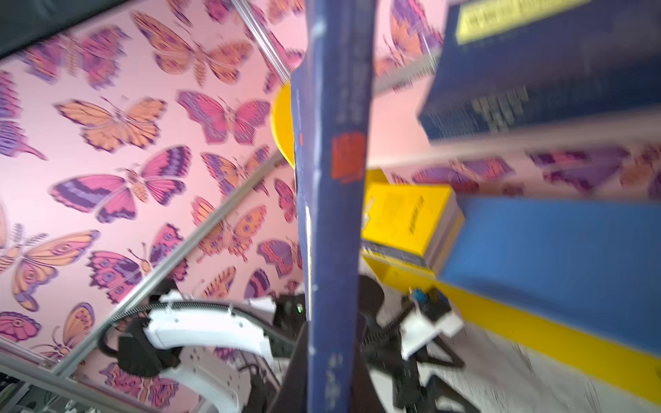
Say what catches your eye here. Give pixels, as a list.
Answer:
- red seal (348, 157)

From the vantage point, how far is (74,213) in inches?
23.41

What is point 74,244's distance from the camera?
596 millimetres

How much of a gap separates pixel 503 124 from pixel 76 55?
0.92 meters

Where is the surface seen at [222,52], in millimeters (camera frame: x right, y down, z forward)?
(-343, -468, 777)

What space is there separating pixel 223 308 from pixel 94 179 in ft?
1.86

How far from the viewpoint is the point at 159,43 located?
683mm

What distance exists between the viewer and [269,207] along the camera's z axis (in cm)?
88.5

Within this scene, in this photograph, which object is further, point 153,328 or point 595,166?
point 595,166

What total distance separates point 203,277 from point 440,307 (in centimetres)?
72.1

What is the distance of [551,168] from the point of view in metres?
0.54

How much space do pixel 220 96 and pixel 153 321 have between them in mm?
667

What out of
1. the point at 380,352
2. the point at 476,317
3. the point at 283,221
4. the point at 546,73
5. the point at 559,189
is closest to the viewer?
the point at 546,73

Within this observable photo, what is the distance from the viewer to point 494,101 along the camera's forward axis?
0.591ft

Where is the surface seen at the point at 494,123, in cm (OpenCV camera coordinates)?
(13.8, -6.0, 18.8)

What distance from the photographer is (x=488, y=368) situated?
0.42 metres

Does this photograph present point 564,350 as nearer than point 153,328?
No

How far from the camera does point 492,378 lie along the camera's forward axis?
1.338 ft
